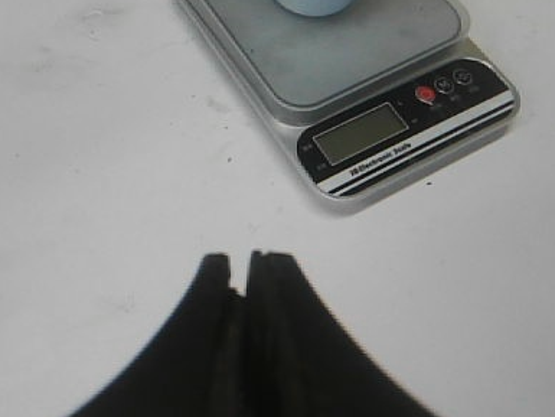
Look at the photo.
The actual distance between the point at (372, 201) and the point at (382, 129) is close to 4.2 cm.
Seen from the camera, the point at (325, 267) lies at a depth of 38.8 cm.
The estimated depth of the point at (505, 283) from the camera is 39.3 cm.
